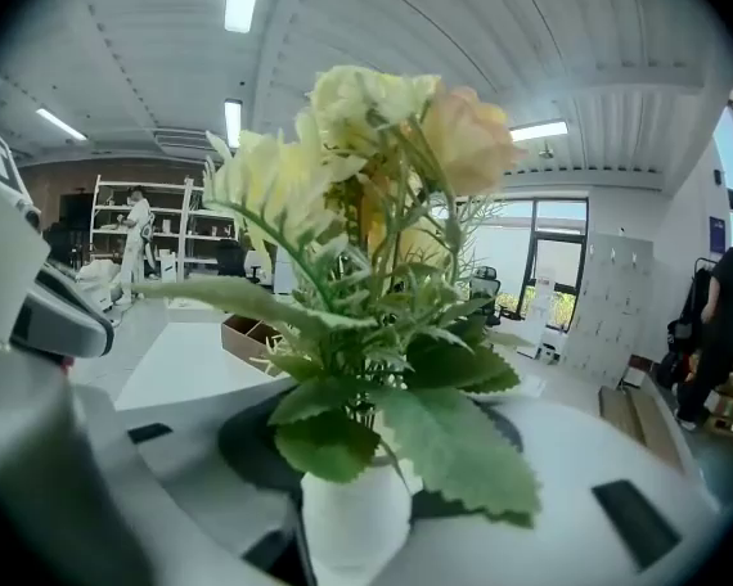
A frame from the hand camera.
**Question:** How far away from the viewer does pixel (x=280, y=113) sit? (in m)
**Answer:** 1.874

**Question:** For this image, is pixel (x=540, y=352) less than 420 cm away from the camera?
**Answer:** Yes.

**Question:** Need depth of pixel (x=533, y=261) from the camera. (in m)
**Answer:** 2.563

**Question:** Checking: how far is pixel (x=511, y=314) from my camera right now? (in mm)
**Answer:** 2749

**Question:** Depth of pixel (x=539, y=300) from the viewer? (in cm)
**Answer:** 214.5

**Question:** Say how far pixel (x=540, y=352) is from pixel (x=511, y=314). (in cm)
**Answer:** 81.8

